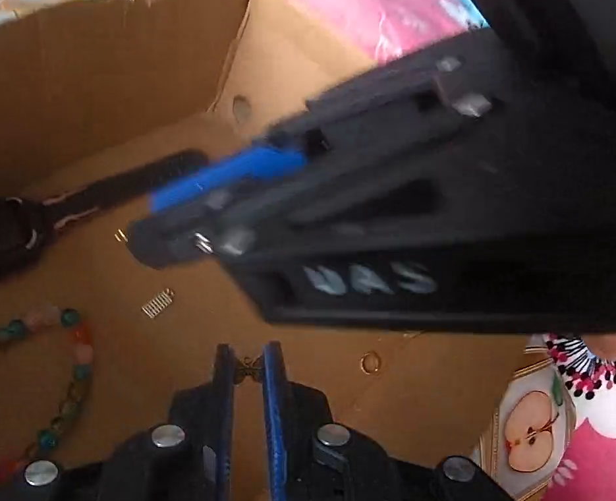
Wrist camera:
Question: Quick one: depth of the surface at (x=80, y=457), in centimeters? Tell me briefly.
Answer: Somewhere near 14.2 centimetres.

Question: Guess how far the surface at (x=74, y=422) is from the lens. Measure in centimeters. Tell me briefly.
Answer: It's 14.8 centimetres away.

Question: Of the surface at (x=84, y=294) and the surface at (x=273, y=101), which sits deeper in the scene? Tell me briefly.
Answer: That's the surface at (x=273, y=101).

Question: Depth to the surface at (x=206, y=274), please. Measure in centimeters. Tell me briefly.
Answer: Maybe 21.3 centimetres.

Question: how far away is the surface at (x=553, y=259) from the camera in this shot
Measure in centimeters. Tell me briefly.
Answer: Roughly 4.3 centimetres from the viewpoint.

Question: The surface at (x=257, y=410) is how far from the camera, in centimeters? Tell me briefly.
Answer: Roughly 19.0 centimetres.

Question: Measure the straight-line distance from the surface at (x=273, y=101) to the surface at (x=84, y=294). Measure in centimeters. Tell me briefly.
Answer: Estimated: 15.6 centimetres.

